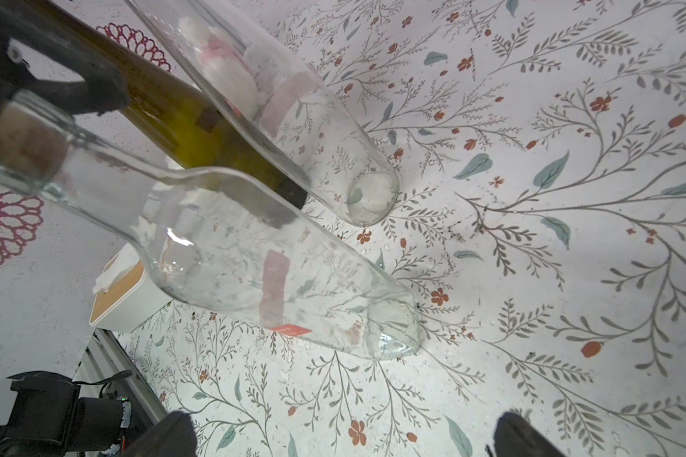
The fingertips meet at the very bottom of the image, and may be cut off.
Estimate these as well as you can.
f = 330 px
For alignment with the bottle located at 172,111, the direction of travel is left.
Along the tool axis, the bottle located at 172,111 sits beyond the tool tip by 10.8 inches.
